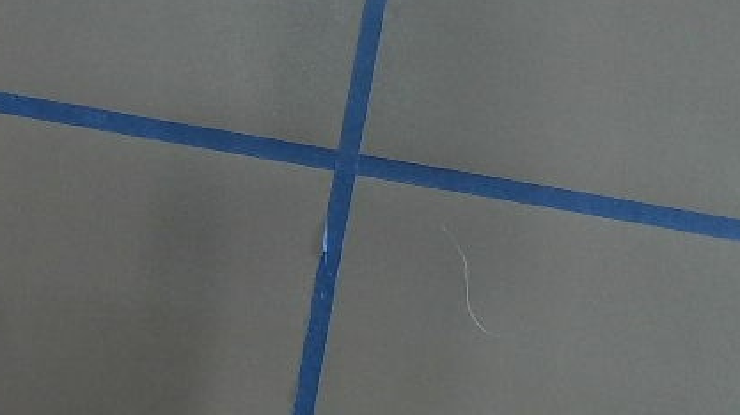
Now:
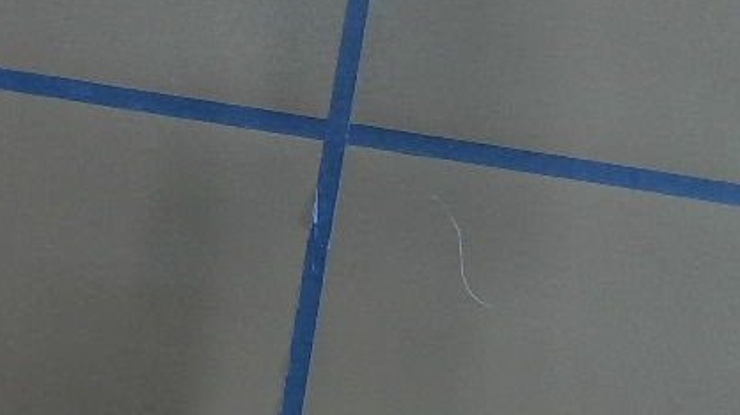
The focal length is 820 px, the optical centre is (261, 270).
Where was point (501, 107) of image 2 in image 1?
[507, 141]
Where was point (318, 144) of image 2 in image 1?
[328, 174]
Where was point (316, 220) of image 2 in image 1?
[326, 249]
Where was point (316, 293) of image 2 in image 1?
[325, 320]
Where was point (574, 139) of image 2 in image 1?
[578, 173]
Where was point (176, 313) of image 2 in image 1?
[187, 337]
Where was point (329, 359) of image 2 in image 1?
[336, 385]
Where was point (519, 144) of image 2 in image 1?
[524, 177]
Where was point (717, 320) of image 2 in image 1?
[717, 352]
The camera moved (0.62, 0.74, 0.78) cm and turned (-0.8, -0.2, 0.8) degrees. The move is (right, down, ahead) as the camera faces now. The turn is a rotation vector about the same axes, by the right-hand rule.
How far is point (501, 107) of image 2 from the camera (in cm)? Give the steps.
Same point in image 1: (507, 141)
Lens distortion: small
Corrected for the turn = (507, 141) rotated by (0.8, 0.2, -0.8) degrees = (509, 126)
Parallax in y = 126 − 107 = 19 px
Pixels from centre = 126 − 270 = -144 px
Depth = (focal length × move down − pixels from centre × move ahead) / parallax = (820 × 0.74 − (-144) × 0.78) / 19 = (606.8 − (-112.32)) / 19 = 719.12 / 19 = 37.8 cm
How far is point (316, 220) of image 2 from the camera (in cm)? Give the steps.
Same point in image 1: (326, 249)
Lens distortion: small
Corrected for the turn = (326, 249) rotated by (0.8, 0.2, -0.8) degrees = (329, 237)
Parallax in y = 237 − 220 = 17 px
Pixels from centre = 237 − 270 = -33 px
Depth = (focal length × move down − pixels from centre × move ahead) / parallax = (820 × 0.74 − (-33) × 0.78) / 17 = (606.8 − (-25.74)) / 17 = 632.54 / 17 = 37.2 cm
